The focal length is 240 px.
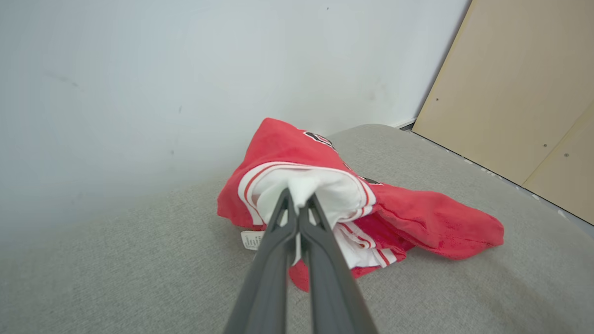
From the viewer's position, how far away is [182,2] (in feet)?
0.996

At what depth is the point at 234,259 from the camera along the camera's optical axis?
9.32 inches

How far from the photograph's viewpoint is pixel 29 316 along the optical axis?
171 mm

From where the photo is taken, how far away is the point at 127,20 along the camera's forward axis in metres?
0.272

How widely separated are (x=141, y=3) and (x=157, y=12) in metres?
0.020

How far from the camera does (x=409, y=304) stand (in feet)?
0.726

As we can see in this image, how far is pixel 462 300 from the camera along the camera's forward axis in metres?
0.234

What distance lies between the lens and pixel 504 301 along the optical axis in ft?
0.793

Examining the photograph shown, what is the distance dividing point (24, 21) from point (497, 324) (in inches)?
21.35

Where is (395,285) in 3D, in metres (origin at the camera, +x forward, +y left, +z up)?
(0.235, -0.094, -0.113)

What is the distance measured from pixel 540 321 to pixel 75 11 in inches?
22.65

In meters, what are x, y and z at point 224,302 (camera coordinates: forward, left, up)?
(0.201, 0.060, -0.112)

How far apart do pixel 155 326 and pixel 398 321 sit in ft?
0.635

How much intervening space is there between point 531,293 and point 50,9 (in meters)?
0.587

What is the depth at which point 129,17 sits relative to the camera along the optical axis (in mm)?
272

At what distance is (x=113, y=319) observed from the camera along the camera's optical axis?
0.179 metres

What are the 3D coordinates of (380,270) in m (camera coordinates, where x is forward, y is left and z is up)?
(0.246, -0.083, -0.103)
